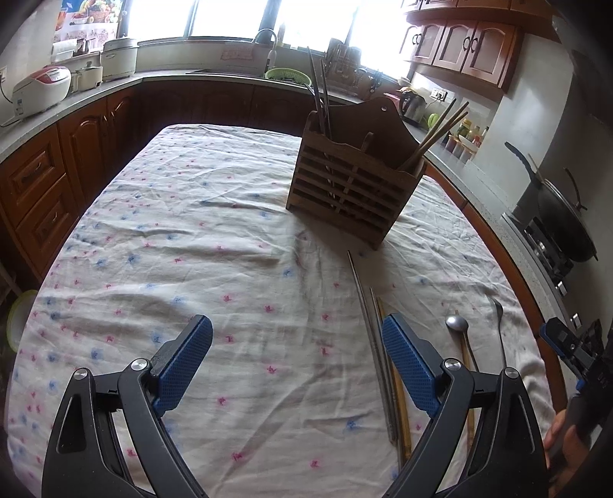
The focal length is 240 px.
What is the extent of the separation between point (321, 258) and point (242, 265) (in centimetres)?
9.1

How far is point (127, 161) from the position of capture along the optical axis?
1080mm

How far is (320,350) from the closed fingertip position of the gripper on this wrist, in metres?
0.085

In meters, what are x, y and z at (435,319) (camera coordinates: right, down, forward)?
(0.174, 0.084, 0.249)

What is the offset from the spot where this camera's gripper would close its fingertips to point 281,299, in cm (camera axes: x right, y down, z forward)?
(-1.3, 1.0, 9.0)

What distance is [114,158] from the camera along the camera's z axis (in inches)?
36.57

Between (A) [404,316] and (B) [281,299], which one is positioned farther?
(A) [404,316]

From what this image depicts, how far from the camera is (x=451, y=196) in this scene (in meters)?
0.642

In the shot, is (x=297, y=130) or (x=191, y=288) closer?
(x=191, y=288)

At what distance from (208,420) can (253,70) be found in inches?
75.49

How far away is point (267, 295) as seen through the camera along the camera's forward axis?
221 millimetres

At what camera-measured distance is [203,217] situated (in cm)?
27.3

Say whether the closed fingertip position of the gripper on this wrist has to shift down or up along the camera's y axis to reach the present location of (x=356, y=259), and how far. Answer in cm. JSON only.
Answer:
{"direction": "up", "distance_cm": 2.5}

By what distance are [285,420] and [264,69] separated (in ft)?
6.240

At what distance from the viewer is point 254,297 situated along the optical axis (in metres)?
0.216

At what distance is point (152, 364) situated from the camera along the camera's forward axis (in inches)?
2.65

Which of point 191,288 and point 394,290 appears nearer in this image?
point 191,288

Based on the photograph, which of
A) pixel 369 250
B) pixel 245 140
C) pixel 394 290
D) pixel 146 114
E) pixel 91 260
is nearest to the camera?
pixel 91 260

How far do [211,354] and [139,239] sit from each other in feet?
0.501

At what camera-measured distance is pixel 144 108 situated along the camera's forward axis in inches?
40.24

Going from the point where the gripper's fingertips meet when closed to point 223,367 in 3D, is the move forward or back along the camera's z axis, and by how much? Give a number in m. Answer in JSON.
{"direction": "forward", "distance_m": 0.033}

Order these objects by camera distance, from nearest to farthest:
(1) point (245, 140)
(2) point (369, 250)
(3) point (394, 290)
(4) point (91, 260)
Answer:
(4) point (91, 260) < (3) point (394, 290) < (2) point (369, 250) < (1) point (245, 140)

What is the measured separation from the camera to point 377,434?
0.145 m

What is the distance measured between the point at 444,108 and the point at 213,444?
1.942 meters

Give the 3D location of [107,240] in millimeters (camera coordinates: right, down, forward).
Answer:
(-215, -13, 209)

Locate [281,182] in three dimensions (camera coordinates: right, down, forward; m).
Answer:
(-0.022, -0.110, 0.367)

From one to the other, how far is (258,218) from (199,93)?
1.232m
